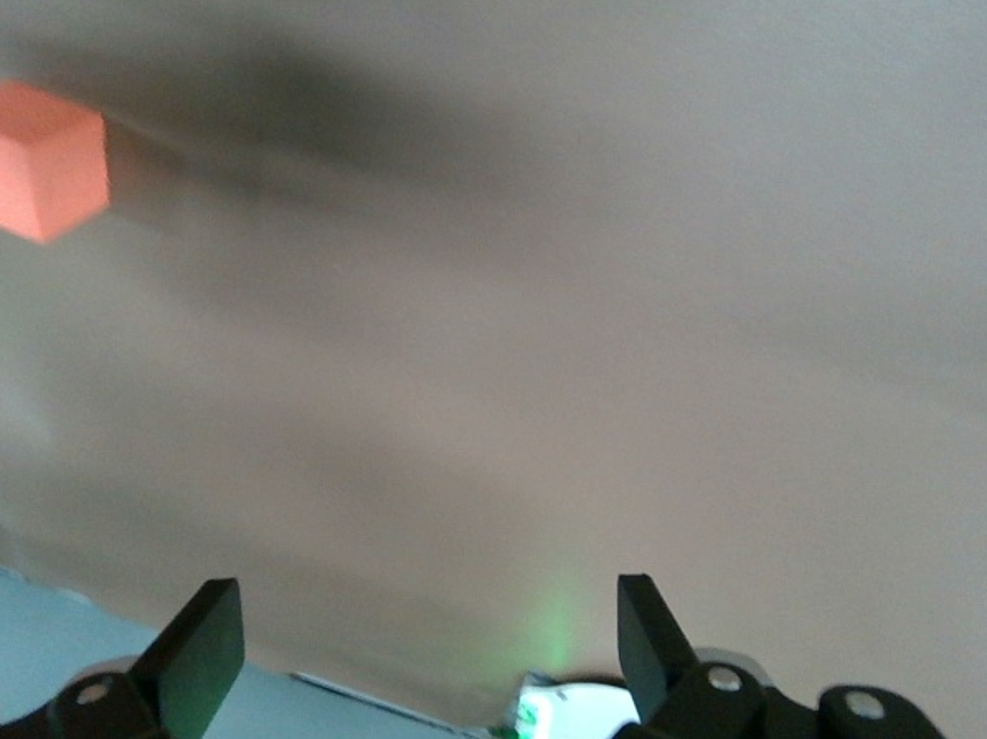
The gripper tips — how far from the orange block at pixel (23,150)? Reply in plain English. From the end effector fingertips to the orange block at pixel (23,150) it is 33.8 centimetres.
